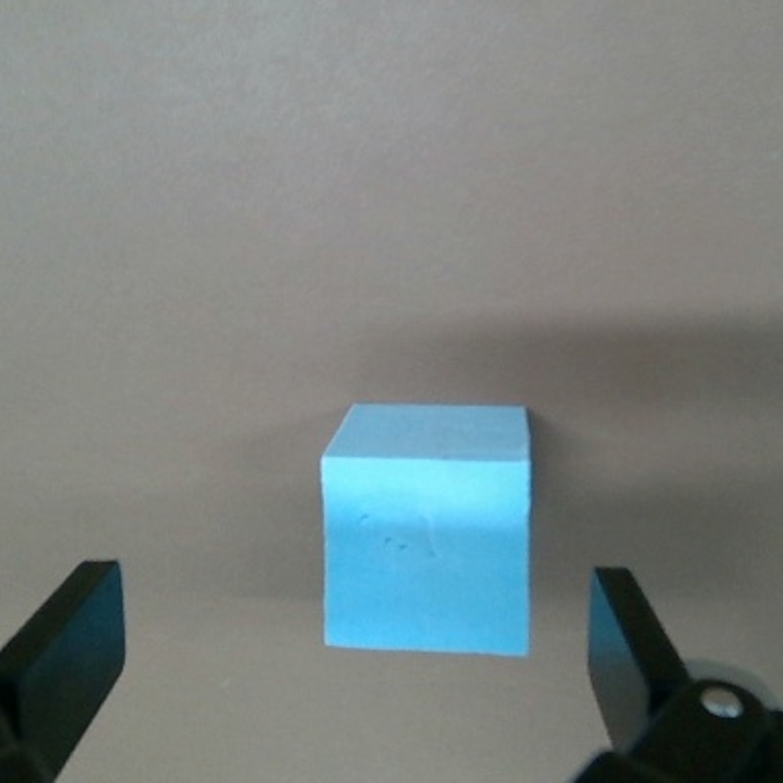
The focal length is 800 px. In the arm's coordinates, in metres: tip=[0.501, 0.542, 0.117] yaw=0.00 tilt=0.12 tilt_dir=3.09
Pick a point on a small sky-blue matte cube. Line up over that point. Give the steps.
Small sky-blue matte cube: pixel (429, 525)
Spot straight below the gripper: (396, 492)
Offset right in the image ≈ 0.009 m
Offset up in the image ≈ -0.009 m
Image right, in the arm's axes = (cos(yaw), sin(yaw)) = (cos(0.00), sin(0.00)) = (1.000, 0.000)
Image up, in the arm's axes = (-sin(yaw), cos(yaw)) = (0.000, 1.000)
Move = offset right · image right + offset up · image up = 0.009 · (1.000, 0.000) + (-0.009) · (0.000, 1.000) = (0.009, -0.009) m
Target = tip + move = (0.501, 0.542) + (0.009, -0.009) = (0.510, 0.533) m
Distance to move = √(0.009² + (-0.009)²) = 0.013 m
Lined up to begin with (within 0.02 m)? 0.013 < 0.02, so yes
